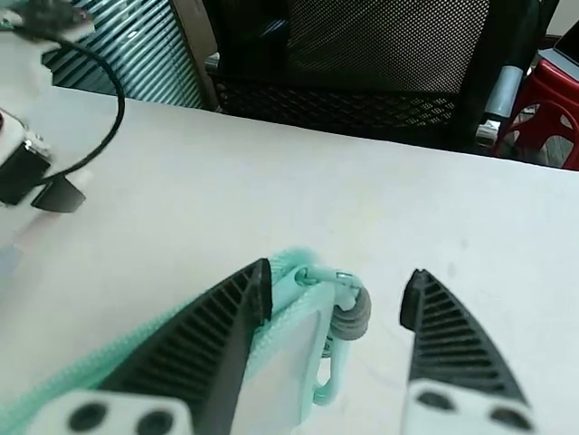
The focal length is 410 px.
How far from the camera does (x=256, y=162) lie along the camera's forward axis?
0.369 meters

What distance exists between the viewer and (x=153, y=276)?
317 mm

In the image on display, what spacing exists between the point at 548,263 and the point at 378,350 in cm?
15.2

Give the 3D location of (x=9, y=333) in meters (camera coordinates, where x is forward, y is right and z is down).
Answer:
(0.296, -0.211, 0.084)

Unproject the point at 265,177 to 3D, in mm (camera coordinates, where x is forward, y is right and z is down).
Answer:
(361, -30, -36)

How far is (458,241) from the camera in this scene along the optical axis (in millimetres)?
327

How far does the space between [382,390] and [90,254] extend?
245mm

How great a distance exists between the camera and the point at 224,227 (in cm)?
33.8

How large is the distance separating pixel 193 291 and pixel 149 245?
0.186ft

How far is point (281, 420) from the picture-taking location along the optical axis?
260 millimetres

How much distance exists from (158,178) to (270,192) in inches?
3.96

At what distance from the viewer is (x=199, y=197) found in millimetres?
353

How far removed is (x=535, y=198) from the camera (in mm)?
345

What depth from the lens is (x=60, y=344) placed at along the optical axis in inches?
11.47
